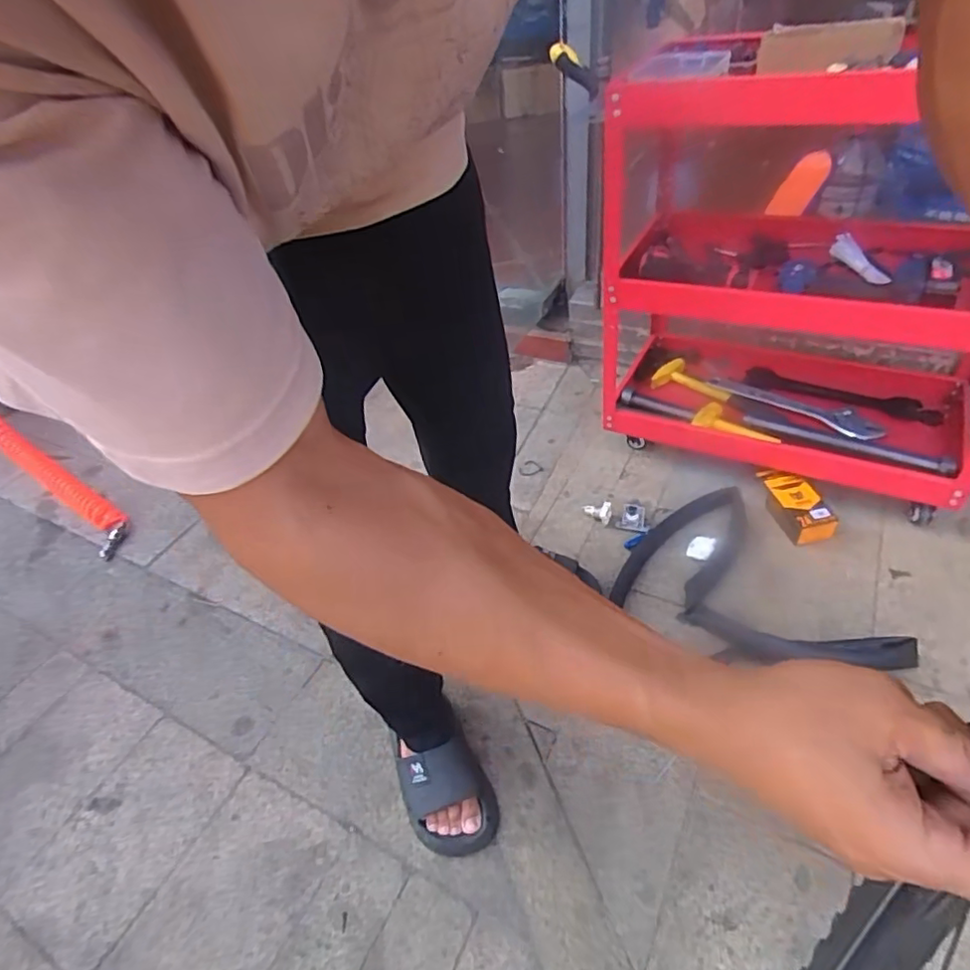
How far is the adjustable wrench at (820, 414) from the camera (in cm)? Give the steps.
Edges: (717, 379), (880, 438)
Physical size across the line of sight ≈ 36.1 cm
Apparent size = √((880 − 717)² + (438 − 379)²) = 173 px
Focal length ≈ 590 px
Distance = focal length × physical size ÷ apparent size = 590 × 36.1 ÷ 173 = 123.1 cm
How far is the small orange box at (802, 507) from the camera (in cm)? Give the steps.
Edges: (768, 469), (821, 541)
Physical size across the line of sight ≈ 16.9 cm
Apparent size = √((821 − 768)² + (541 − 469)²) = 89 px
Distance = focal length × physical size ÷ apparent size = 590 × 16.9 ÷ 89 = 112.0 cm
